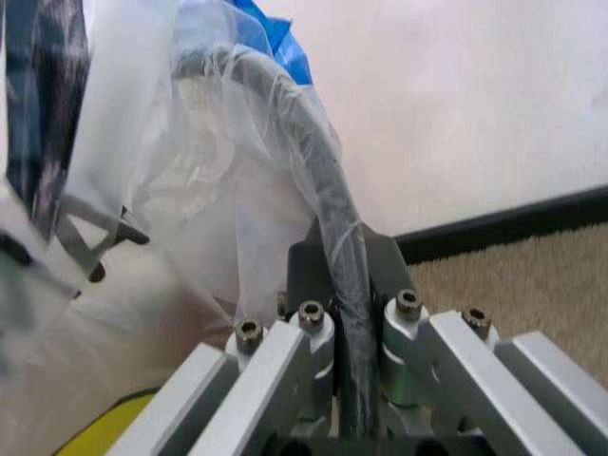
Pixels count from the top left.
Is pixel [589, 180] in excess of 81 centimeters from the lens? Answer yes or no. no
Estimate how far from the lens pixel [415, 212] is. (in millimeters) 453 millimeters
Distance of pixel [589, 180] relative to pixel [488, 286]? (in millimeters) 162 millimeters
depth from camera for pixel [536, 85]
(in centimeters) 34.6 centimeters
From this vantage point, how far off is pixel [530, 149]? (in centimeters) 38.7 centimeters
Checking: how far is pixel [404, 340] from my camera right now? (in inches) 3.5 inches
